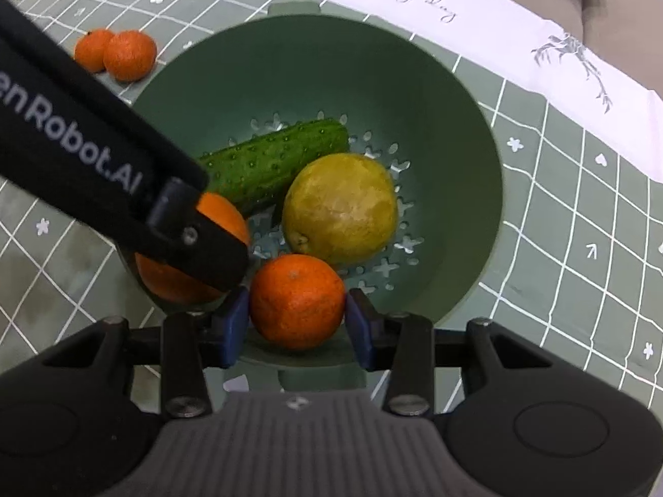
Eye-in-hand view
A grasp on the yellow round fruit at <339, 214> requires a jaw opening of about 58 mm.
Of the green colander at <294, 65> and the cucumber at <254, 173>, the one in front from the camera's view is the cucumber.
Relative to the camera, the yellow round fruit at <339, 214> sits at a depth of 180 mm.
